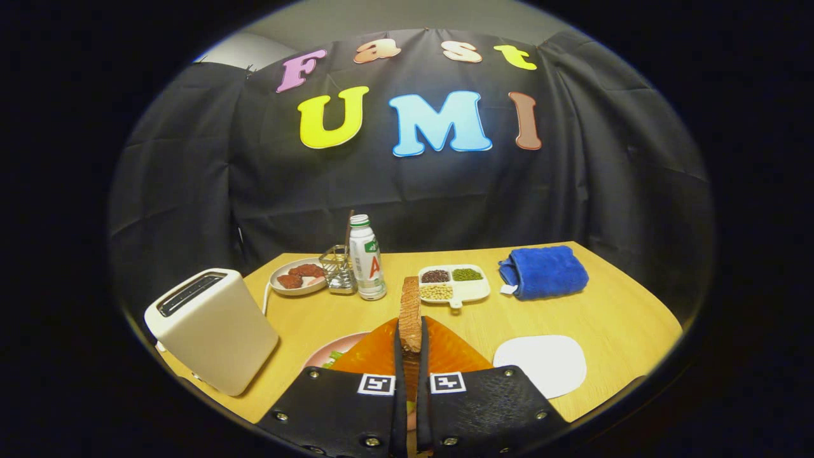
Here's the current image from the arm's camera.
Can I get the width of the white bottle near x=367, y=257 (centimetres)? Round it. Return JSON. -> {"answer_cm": 6}
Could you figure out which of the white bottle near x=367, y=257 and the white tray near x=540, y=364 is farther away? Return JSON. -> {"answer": "white bottle"}
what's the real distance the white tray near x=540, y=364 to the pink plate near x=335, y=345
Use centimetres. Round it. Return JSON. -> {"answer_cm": 30}
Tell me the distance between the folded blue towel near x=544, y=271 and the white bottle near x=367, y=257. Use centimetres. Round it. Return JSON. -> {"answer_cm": 36}
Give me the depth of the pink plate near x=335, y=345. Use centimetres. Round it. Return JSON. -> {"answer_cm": 26}
